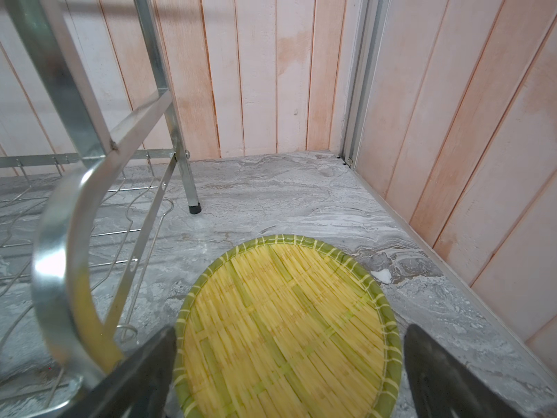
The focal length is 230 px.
right or left: where does the yellow woven plate at x=288, y=331 have to go to get to the dish rack at x=46, y=232?
A) left B) right
A
Taking the dish rack at x=46, y=232 as the reference, is the yellow woven plate at x=288, y=331 closer or farther from the camera's point of view?
A) farther B) closer
A
Considering only the image's vertical axis, to reach the yellow woven plate at x=288, y=331, which way does the dish rack at x=46, y=232 need to move?
A) up B) down
B
